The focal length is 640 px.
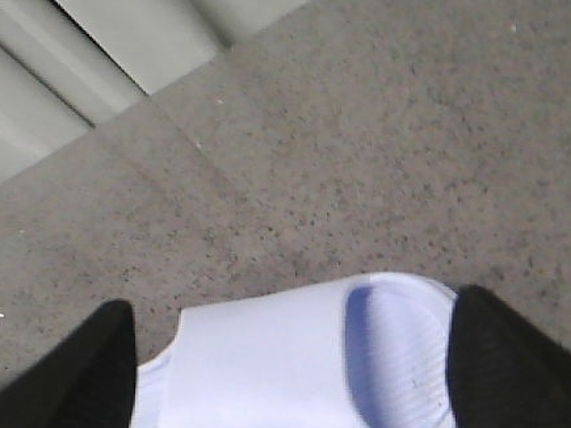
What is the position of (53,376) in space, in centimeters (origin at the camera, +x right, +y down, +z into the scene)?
(-3.1, 2.1, 8.8)

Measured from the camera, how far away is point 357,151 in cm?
39.9

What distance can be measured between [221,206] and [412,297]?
0.20m

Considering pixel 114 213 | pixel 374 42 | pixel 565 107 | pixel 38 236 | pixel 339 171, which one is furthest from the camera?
pixel 38 236

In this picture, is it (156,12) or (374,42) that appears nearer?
(374,42)

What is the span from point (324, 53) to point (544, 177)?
0.806 feet

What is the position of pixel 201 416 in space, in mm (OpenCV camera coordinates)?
(-33, 78, 258)

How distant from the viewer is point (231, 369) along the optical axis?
26.8 centimetres

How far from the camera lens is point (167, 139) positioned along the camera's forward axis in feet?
1.85

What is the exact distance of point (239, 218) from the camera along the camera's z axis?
1.402 feet

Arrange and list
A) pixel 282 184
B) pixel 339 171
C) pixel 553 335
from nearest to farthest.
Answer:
pixel 553 335 < pixel 339 171 < pixel 282 184

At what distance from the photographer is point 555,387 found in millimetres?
81

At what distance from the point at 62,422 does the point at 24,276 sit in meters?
0.51

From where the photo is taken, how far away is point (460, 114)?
14.38 inches

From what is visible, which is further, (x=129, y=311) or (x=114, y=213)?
(x=114, y=213)

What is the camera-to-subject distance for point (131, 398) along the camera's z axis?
0.358 ft

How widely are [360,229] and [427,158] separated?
0.182ft

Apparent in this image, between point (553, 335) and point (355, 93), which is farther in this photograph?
point (355, 93)

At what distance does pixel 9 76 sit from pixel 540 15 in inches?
19.80

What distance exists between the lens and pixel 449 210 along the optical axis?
0.33 m

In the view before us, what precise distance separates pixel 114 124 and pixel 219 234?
283 mm

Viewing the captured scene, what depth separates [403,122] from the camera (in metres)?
0.39

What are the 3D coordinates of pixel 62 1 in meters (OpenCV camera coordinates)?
(-0.204, -0.194, 0.581)
